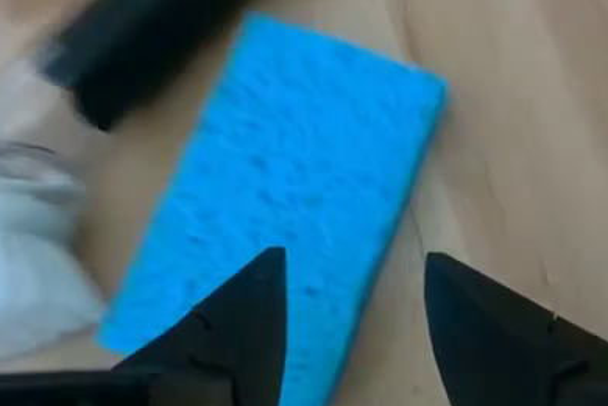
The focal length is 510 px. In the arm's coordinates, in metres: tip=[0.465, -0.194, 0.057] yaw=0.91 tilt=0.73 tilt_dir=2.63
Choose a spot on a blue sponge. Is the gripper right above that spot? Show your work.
Blue sponge: at (301, 158)
Where the gripper would land: (364, 286)
Error right in the image ≈ -0.016 m
Error up in the image ≈ 0.035 m
Image right, in the arm's axes = (cos(yaw), sin(yaw)) = (cos(0.91), sin(0.91)) = (0.614, 0.790)
Image up, in the arm's axes = (-sin(yaw), cos(yaw)) = (-0.790, 0.614)
Move = error right × image right + error up × image up = -0.016 × (0.614, 0.790) + 0.035 × (-0.790, 0.614) = (-0.037, 0.009) m
New position = tip + move = (0.465, -0.194) + (-0.037, 0.009) = (0.428, -0.185) m
Distance to move = √((-0.037)² + 0.009²) = 0.038 m
Lined up (within 0.02 m)? 0.038 ≥ 0.02, so no
